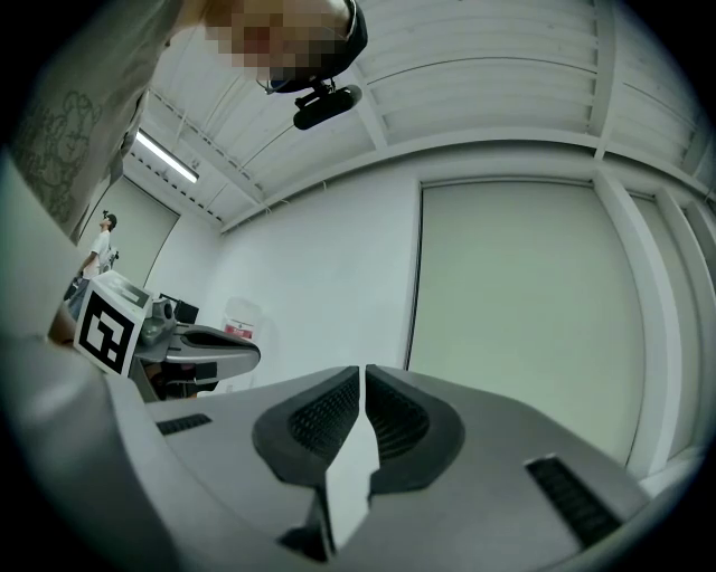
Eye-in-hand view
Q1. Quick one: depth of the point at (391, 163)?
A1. 1354 millimeters

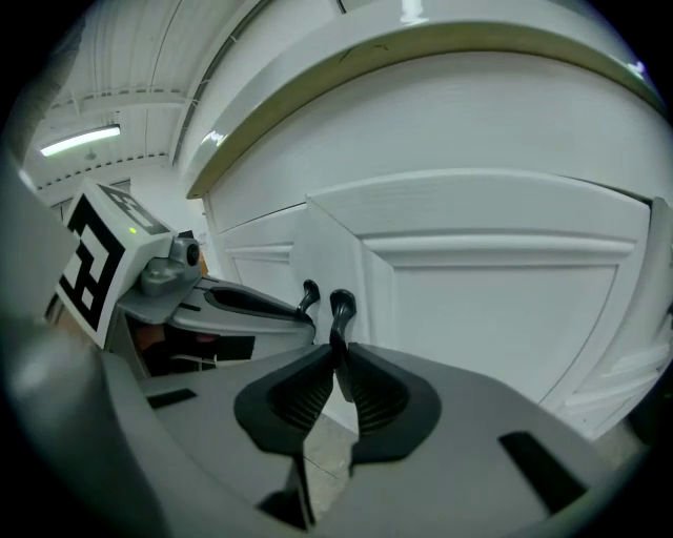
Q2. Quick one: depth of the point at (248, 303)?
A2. 137 millimeters

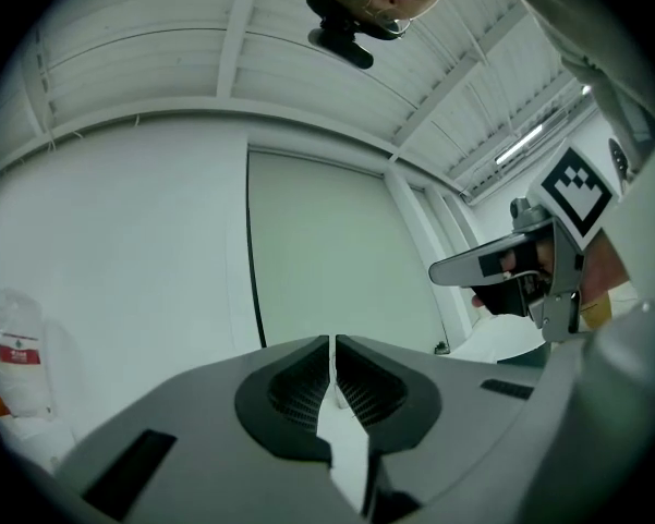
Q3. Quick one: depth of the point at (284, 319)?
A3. 795 millimeters

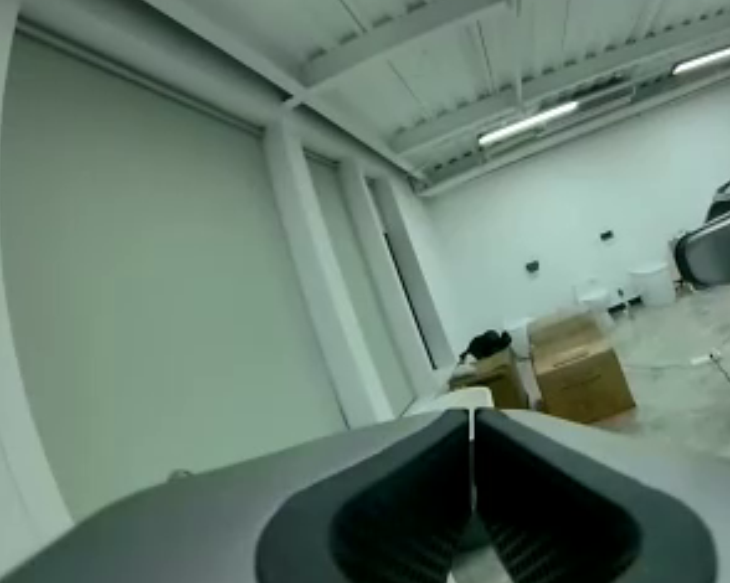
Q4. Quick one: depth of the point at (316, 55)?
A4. 2186 millimeters

